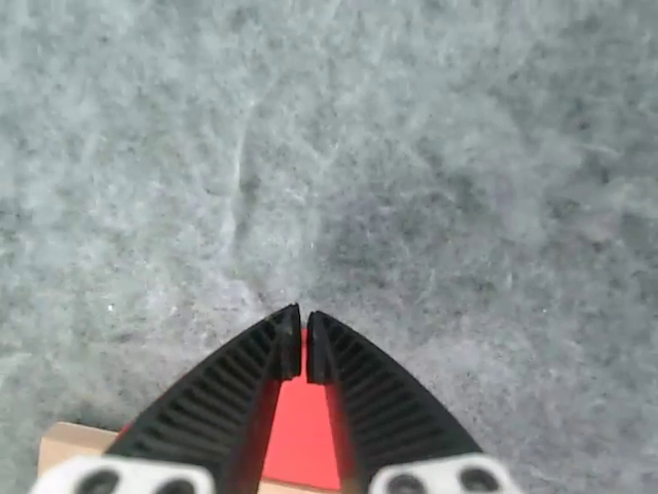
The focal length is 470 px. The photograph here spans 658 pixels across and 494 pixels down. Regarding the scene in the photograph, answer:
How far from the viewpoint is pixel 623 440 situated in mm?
148

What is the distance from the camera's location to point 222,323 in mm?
147

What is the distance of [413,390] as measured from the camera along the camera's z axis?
95 mm

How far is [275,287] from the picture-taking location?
14.1 centimetres

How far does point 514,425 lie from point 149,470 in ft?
0.383

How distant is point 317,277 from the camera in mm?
140

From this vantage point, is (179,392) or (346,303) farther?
(346,303)

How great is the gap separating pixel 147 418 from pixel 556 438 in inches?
5.03

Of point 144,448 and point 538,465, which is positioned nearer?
point 144,448

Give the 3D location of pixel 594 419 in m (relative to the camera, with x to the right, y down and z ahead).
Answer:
(0.085, 0.056, 0.147)

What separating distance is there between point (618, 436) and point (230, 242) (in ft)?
0.447

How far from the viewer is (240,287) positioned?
0.142 meters

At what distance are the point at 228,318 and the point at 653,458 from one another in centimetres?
14.2

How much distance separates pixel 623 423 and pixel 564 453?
20mm

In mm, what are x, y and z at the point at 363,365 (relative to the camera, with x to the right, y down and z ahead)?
(9, 27, 102)

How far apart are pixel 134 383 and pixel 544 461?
136 mm

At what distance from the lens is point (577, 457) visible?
15.1 cm

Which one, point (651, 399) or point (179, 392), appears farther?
point (651, 399)

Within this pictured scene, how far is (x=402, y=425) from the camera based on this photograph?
86mm

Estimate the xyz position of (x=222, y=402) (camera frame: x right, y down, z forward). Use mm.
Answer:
(-20, 32, 92)

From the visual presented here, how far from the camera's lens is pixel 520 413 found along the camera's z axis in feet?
0.483
